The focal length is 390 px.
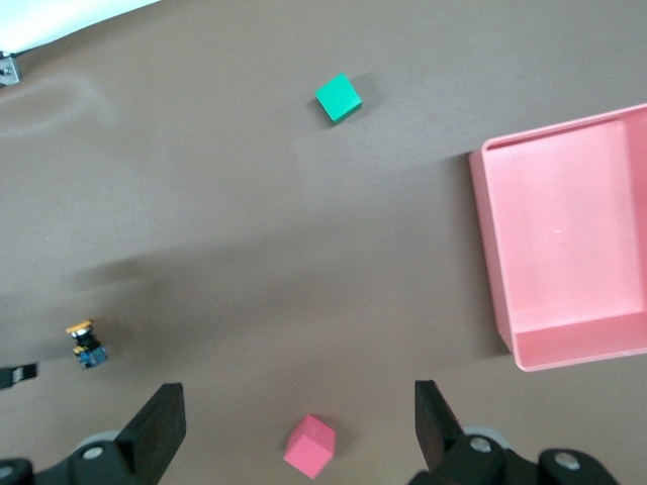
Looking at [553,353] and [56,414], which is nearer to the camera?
[553,353]

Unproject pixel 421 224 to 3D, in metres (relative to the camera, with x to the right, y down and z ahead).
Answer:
(0.150, -0.030, 0.617)

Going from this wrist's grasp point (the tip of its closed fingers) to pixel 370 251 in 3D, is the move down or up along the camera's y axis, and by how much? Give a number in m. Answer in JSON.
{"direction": "up", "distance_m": 0.048}

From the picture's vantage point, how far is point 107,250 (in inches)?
26.46

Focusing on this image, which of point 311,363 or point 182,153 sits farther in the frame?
point 311,363

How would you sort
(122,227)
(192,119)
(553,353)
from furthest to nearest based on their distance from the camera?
(122,227) > (192,119) > (553,353)

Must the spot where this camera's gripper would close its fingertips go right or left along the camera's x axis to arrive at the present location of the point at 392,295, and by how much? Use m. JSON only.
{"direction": "right", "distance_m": 0.120}

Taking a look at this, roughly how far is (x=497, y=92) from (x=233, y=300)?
53.0cm

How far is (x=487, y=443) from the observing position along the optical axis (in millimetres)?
102

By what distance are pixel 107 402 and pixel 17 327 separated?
0.21 meters

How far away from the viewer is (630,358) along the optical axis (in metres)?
0.62

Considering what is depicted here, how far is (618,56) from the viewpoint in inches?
21.54

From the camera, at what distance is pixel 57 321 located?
706 mm

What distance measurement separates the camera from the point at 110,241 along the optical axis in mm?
669

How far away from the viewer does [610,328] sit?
0.58m

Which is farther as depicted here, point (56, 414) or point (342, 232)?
point (56, 414)

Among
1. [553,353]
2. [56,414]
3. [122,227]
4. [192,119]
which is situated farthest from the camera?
[56,414]

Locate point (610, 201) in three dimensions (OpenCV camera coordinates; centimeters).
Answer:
(42.9, -6.4, 58.5)

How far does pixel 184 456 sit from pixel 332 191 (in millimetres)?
572

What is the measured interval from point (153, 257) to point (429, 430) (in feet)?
2.08

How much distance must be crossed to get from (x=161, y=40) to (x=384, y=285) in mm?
521

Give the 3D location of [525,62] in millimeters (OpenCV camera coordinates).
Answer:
(287, -263, 559)

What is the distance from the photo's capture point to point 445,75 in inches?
22.56

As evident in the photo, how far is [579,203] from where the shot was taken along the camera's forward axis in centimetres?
59.0

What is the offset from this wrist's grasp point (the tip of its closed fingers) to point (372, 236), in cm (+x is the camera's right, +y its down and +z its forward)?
(8.5, -7.1, 46.3)

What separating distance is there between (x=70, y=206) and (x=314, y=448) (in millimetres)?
579

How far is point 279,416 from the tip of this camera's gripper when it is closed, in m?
0.60
